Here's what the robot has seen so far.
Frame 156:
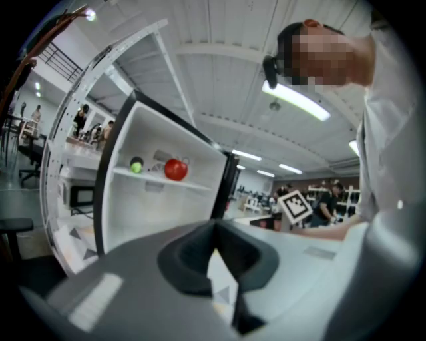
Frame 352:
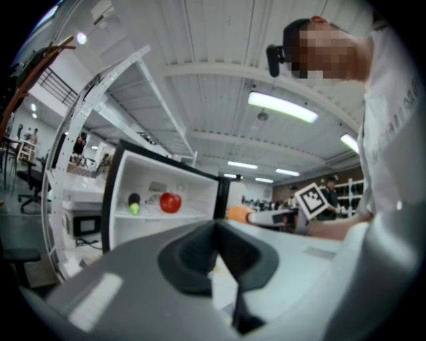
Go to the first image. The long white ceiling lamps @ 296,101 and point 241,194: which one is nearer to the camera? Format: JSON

{"answer": "long white ceiling lamps @ 296,101"}

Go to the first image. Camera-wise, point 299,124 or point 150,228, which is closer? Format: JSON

{"answer": "point 150,228"}

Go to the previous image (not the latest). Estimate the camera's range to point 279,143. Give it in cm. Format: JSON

{"answer_cm": 272.5}

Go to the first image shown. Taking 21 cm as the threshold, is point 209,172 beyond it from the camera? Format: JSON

{"answer": true}

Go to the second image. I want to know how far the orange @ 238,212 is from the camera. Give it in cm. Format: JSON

{"answer_cm": 24.9}

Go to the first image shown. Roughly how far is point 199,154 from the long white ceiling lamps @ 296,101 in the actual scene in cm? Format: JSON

{"answer_cm": 169.7}

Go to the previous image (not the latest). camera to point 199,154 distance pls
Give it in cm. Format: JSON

{"answer_cm": 47.8}

